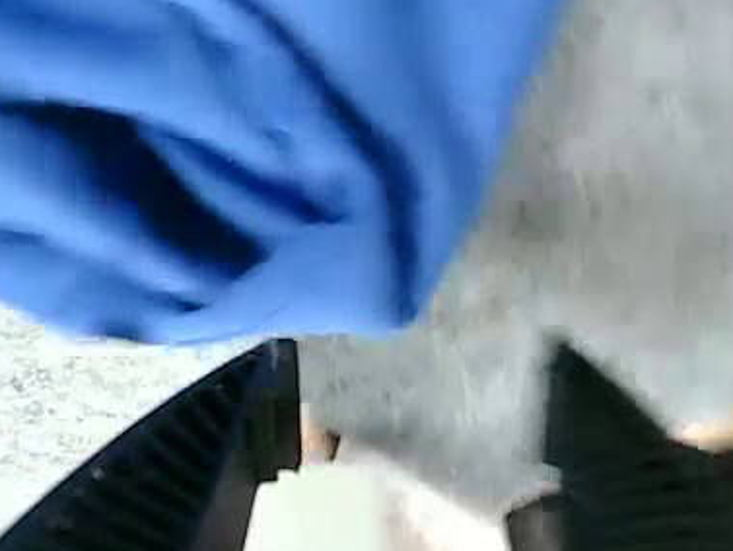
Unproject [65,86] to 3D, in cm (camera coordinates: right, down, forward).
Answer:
(-5.9, -3.7, 16.8)

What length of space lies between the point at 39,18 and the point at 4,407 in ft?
0.389

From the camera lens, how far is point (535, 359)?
23.4 centimetres

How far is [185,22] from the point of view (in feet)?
0.552

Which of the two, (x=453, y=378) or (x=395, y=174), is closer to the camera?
(x=395, y=174)

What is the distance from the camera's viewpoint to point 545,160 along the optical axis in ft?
0.661

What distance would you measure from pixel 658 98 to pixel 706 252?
0.145ft

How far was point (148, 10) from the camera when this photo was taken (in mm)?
167

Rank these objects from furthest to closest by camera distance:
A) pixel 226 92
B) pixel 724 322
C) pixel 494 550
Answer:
pixel 494 550 → pixel 724 322 → pixel 226 92

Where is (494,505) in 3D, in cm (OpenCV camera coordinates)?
(3.7, 6.6, 26.3)

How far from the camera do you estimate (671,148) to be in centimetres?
20.1

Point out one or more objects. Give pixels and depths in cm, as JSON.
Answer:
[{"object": "blue shirt", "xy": [164, 20], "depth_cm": 16.8}]

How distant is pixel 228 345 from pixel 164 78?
0.081 metres

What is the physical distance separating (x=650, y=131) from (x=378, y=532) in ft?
0.427

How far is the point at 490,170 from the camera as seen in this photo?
200mm

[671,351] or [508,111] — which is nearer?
[508,111]

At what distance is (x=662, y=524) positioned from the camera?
0.308 ft

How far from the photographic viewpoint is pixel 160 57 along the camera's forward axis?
168 millimetres
